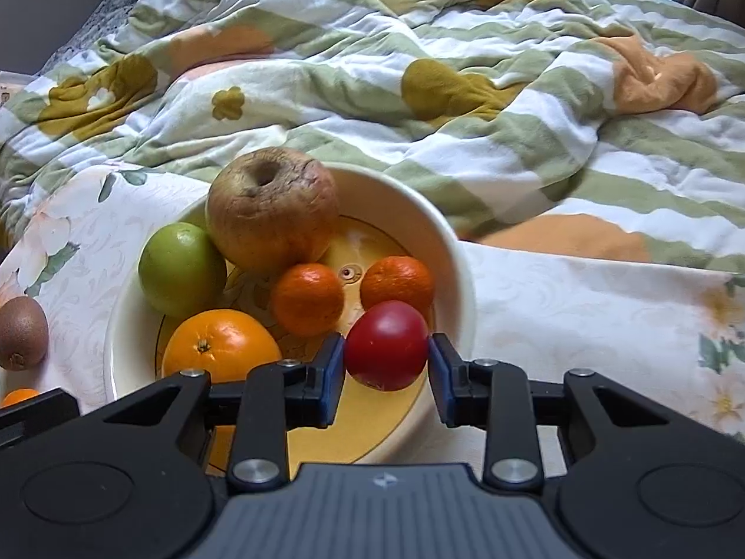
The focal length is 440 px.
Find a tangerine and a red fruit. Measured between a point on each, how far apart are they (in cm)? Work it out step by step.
Tangerine: at (398, 277), depth ≈ 20.0 cm
Red fruit: at (385, 346), depth ≈ 13.0 cm
Offset in the image plane ≈ 1.7 cm
Depth offset = 20.0 − 13.0 = 7.0 cm
Total distance = √(offset in the image plane² + depth offset²) = √(1.7² + 7.0²) = 7.2 cm
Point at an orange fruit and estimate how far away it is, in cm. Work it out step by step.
Pixel: (306, 301)
Edges: (270, 300), (344, 300)
Apparent size = 344 − 270 = 74 px
Real size ≈ 3.6 cm
Distance from the camera = focal length × real size / apparent size = 440 × 3.6 / 74 = 21.4 cm
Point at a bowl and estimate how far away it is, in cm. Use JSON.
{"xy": [385, 219], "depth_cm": 24.6}
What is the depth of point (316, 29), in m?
0.767
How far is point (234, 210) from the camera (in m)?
0.204
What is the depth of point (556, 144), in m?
0.482
